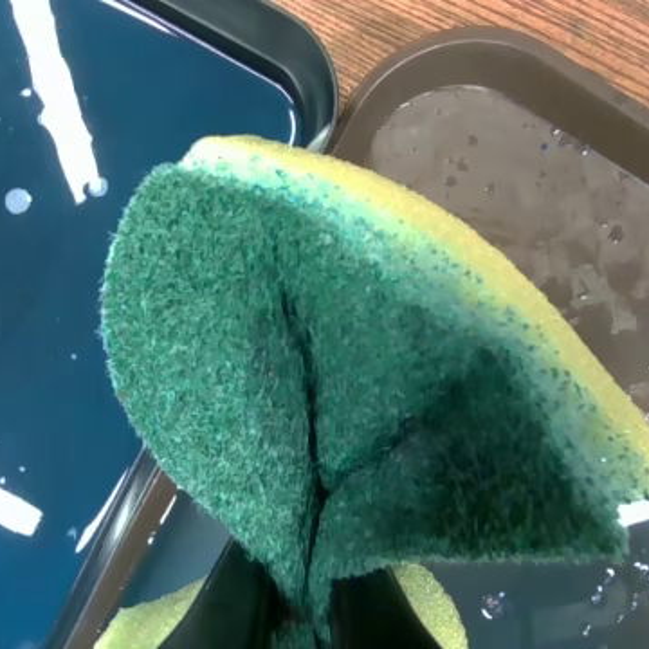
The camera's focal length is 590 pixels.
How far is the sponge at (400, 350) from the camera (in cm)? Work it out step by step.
True span ~ 5.0 cm
Opposite edges: (219, 522), (502, 254)
Span in pixels = sqrt((502 - 219)**2 + (522 - 254)**2) = 390 px
Depth = focal length * true span / span in pixels = 590 * 5.0 / 390 = 7.6 cm
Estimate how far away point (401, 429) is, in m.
0.070
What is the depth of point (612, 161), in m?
0.206
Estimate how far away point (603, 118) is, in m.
0.196
